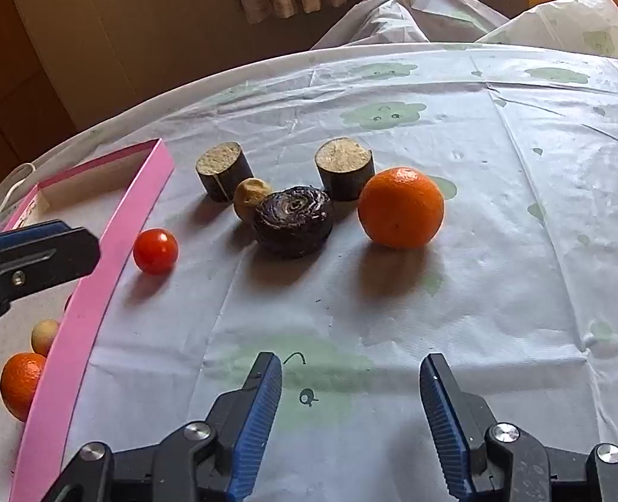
Does this frame include the dark wrinkled fruit?
yes
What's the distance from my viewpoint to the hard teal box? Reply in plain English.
I can't spot any hard teal box.
Estimate the camera's range to the small tan fruit located at (251, 196). Reply in plain English.
Depth: 208 mm.
Distance from camera to the pink box: does it exceed 80 mm?
yes
Can you estimate how far the spot at pixel (382, 210) is from the pale round fruit located at (45, 335)? Reply in plain English.
Roughly 197 mm in a straight line.
